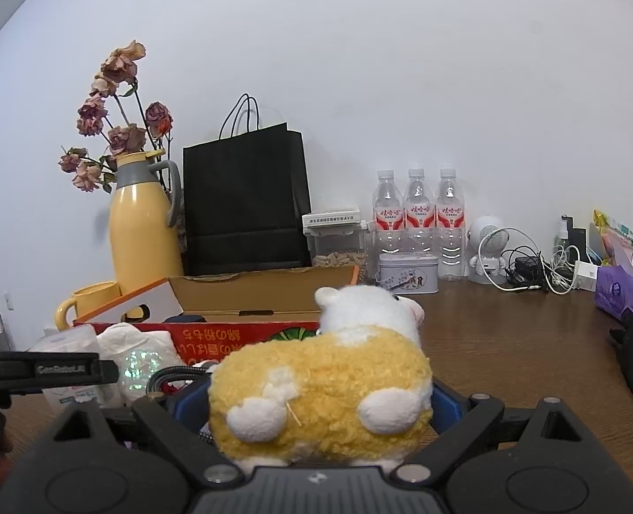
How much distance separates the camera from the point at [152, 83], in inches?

29.2 inches

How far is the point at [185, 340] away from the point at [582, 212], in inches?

32.0 inches

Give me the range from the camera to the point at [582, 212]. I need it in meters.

0.571 meters

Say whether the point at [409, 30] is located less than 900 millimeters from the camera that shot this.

Yep

